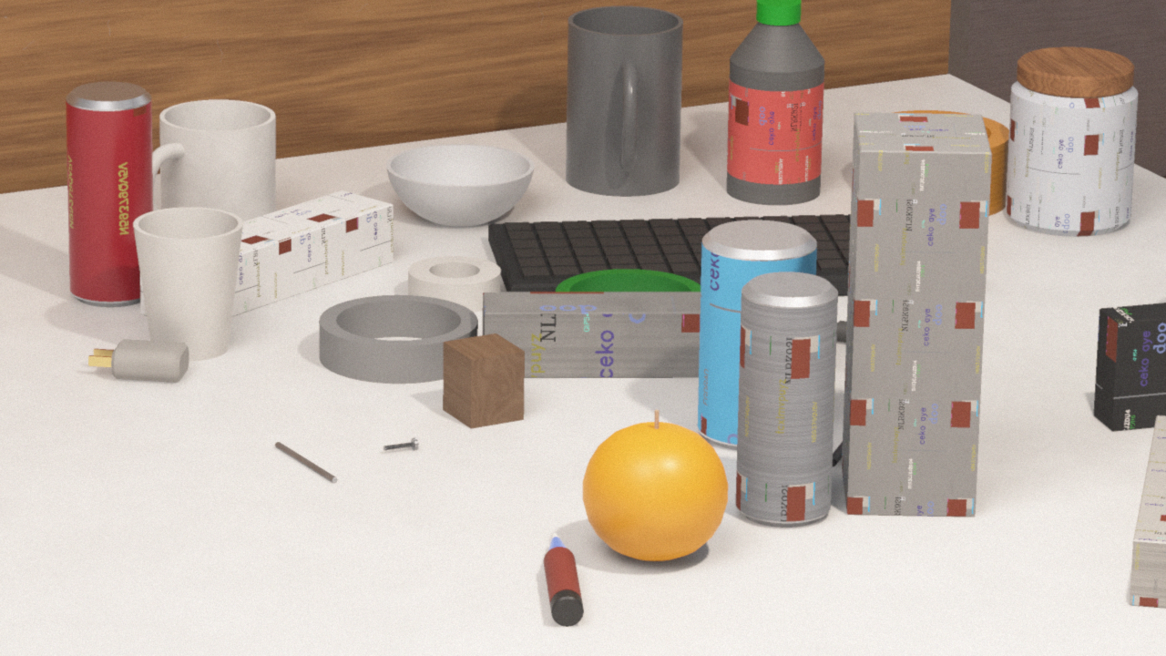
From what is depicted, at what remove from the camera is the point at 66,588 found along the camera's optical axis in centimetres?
248.0

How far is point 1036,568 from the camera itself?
2.53 m

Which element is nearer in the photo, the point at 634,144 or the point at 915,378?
the point at 915,378

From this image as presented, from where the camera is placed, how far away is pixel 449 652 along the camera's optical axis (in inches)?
94.68

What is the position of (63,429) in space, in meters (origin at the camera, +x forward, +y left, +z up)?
(2.711, 0.302, -0.059)

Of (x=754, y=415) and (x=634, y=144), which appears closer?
(x=754, y=415)

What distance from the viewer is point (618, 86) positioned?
3135 mm

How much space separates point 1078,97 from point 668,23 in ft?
0.98

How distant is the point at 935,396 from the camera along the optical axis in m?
2.58

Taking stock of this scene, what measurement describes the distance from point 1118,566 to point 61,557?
57.3 cm

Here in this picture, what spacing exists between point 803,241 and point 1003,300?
0.33 metres

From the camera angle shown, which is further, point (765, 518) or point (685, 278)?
point (685, 278)

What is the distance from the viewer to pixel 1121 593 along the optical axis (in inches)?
98.27

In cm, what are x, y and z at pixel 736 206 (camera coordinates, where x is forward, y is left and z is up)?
(314.3, -10.3, 8.2)

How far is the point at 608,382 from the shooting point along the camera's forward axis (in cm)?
280.3

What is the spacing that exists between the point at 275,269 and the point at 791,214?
38.9cm

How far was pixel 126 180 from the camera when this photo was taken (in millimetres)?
2894
